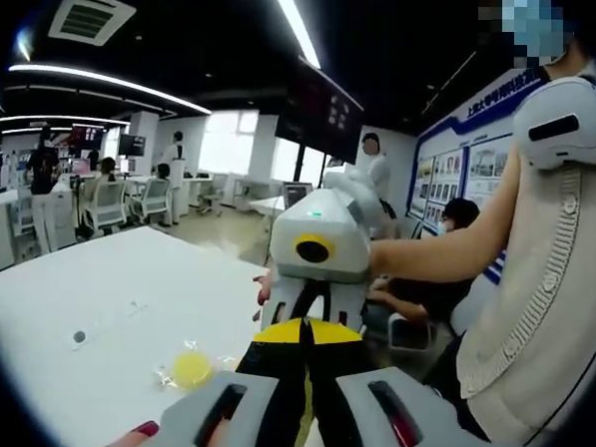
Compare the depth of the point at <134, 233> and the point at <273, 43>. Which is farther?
the point at <273, 43>
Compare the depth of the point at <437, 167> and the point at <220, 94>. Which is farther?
the point at <220, 94>
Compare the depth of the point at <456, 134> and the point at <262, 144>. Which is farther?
the point at <262, 144>
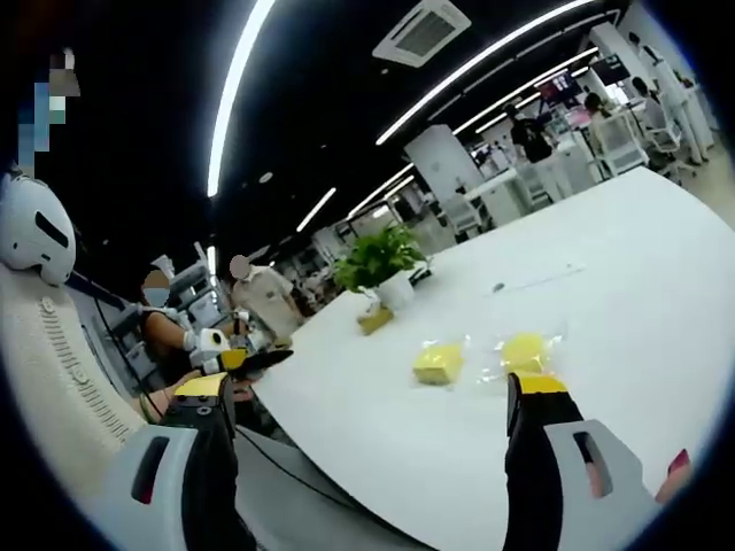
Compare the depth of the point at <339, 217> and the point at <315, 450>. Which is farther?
the point at <339, 217>
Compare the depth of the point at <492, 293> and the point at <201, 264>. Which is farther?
the point at <201, 264>
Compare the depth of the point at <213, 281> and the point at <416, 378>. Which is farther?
the point at <213, 281>
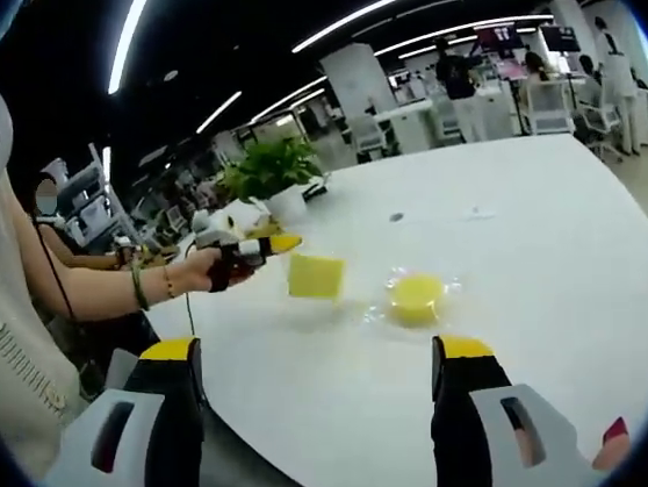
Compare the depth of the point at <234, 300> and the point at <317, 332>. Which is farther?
the point at <234, 300>
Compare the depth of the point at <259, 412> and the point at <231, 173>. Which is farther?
the point at <231, 173>
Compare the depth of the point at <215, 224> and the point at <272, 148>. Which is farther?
the point at <272, 148>
